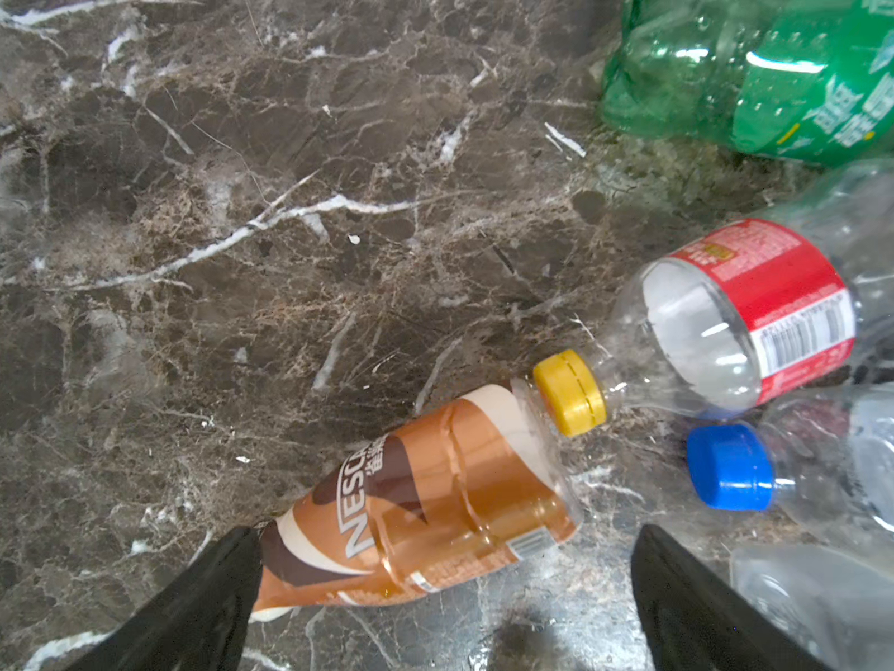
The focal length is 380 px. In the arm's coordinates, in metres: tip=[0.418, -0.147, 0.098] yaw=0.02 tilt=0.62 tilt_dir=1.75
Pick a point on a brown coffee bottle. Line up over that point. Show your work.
Brown coffee bottle: at (417, 499)
Going straight down, the gripper lands at: (451, 513)
Offset right in the image ≈ -0.012 m
Offset up in the image ≈ 0.003 m
Image right, in the arm's axes = (cos(yaw), sin(yaw)) = (cos(0.02), sin(0.02)) = (1.000, 0.020)
Image up, in the arm's axes = (-sin(yaw), cos(yaw)) = (-0.020, 1.000)
Move = offset right * image right + offset up * image up = -0.012 * (1.000, 0.020) + 0.003 * (-0.020, 1.000) = (-0.012, 0.003) m
Goal = tip + move = (0.418, -0.147) + (-0.012, 0.003) = (0.406, -0.144) m
Distance to move = sqrt((-0.012)^2 + 0.003^2) = 0.012 m
Lined up already (within 0.02 m)? 0.012 < 0.02, so yes
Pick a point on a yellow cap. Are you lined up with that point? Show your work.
Yellow cap: at (571, 394)
Going straight down, the gripper lands at: (451, 513)
Offset right in the image ≈ 0.044 m
Offset up in the image ≈ 0.036 m
Image right, in the arm's axes = (cos(yaw), sin(yaw)) = (cos(0.02), sin(0.02)) = (1.000, 0.020)
Image up, in the arm's axes = (-sin(yaw), cos(yaw)) = (-0.020, 1.000)
Move = offset right * image right + offset up * image up = 0.044 * (1.000, 0.020) + 0.036 * (-0.020, 1.000) = (0.043, 0.037) m
Goal = tip + move = (0.418, -0.147) + (0.043, 0.037) = (0.461, -0.110) m
Distance to move = sqrt(0.043^2 + 0.037^2) = 0.057 m
Lined up (within 0.02 m)? 0.057 >= 0.02, so no
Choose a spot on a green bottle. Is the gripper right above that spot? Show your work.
Green bottle: at (794, 76)
Going straight down, the gripper lands at: (451, 513)
Offset right in the image ≈ 0.126 m
Offset up in the image ≈ 0.142 m
Image right, in the arm's axes = (cos(yaw), sin(yaw)) = (cos(0.02), sin(0.02)) = (1.000, 0.020)
Image up, in the arm's axes = (-sin(yaw), cos(yaw)) = (-0.020, 1.000)
Move = offset right * image right + offset up * image up = 0.126 * (1.000, 0.020) + 0.142 * (-0.020, 1.000) = (0.123, 0.145) m
Goal = tip + move = (0.418, -0.147) + (0.123, 0.145) = (0.541, -0.002) m
Distance to move = sqrt(0.123^2 + 0.145^2) = 0.190 m
Lined up (within 0.02 m)? 0.190 >= 0.02, so no
